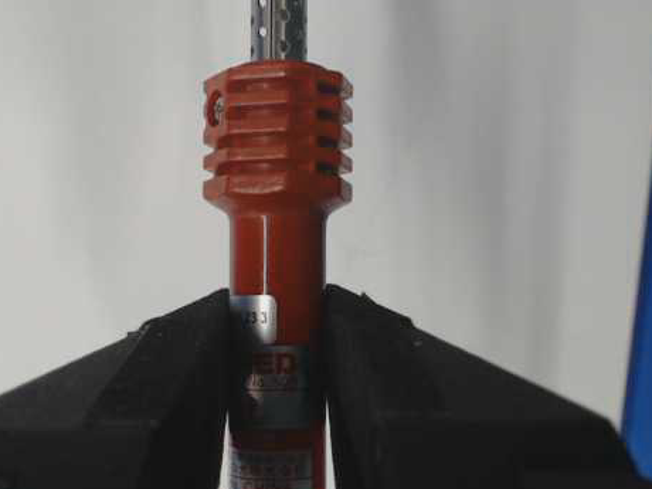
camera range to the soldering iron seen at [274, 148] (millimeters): 148
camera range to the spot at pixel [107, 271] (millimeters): 238
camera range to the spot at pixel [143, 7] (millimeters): 219
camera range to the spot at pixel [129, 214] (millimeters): 234
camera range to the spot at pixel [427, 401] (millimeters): 95
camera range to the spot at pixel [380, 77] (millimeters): 234
